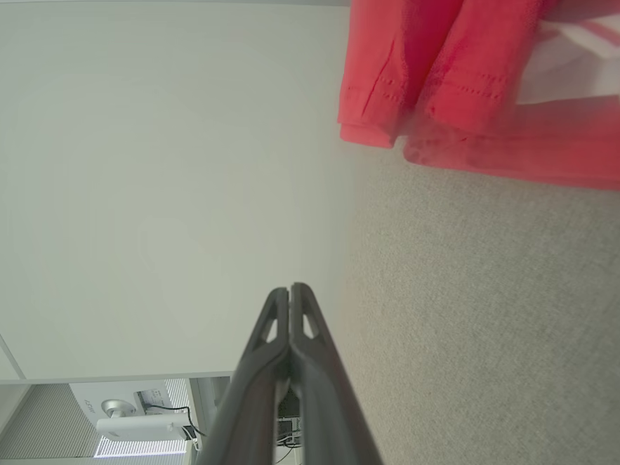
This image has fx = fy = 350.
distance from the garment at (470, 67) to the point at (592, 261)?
91 millimeters
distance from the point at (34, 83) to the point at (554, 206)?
872 millimeters
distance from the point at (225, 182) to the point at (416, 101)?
705 millimeters
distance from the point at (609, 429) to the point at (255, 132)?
741 millimeters
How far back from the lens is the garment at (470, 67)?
130 millimeters
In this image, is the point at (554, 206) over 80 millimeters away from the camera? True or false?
true
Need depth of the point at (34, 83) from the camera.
664 millimeters
